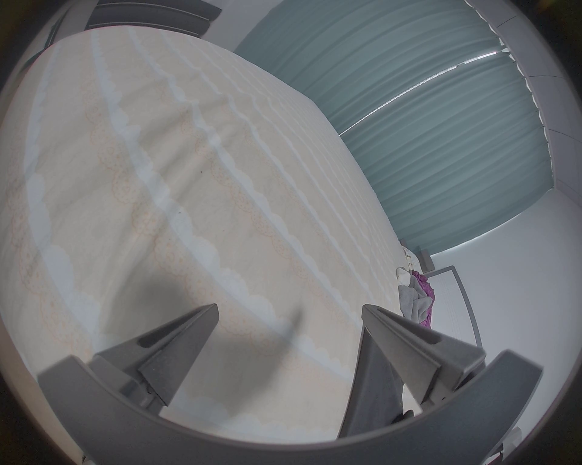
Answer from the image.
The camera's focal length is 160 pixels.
Measure point (376, 331) to point (298, 229), straight line. Measure in cm. Just the number.
13.1
Measure point (423, 209) to point (400, 167), straight line. Measure in cm. Just the number.
50.9
Measure point (414, 276) to point (433, 234), straight line. Measure in cm. Just the number.
131.5
What depth would a depth sensor at the camera report for point (423, 209)? Measure in cm. Just the number.
130.8
Guess how far point (433, 234) is from the lens. Measure in cm. Just the number.
137.5
Which is the more distant of point (221, 294) and point (376, 331)?
point (221, 294)
I want to know how far point (298, 229) is from the camera. Measure in cm. Just the number.
18.3
Point (414, 276) further away than point (400, 167)? (yes/no)
No.
